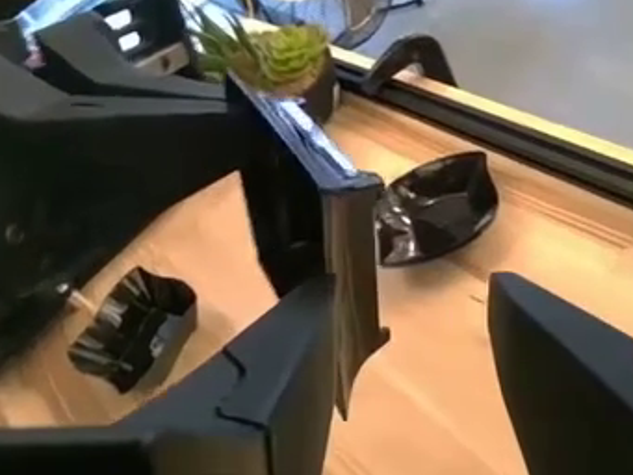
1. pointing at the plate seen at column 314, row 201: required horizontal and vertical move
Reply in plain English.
Aligning the claw with the plate seen at column 314, row 201 in the gripper's frame takes 2.0 cm to the left and 1.3 cm up.
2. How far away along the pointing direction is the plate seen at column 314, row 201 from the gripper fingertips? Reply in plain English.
The gripper's remaining advance to be level with the plate seen at column 314, row 201 is 1.3 cm.
